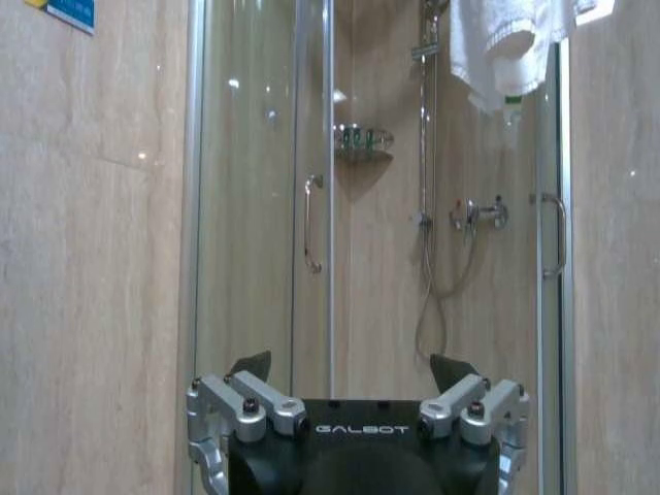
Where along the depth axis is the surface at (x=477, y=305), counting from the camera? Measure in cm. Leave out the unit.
126.8
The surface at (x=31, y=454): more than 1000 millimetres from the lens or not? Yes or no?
no
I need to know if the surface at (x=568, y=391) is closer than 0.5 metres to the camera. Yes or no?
no
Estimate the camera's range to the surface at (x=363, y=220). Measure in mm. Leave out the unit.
1557
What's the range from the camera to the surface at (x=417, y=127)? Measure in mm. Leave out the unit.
1437
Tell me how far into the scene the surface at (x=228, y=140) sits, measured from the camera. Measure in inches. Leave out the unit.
38.6
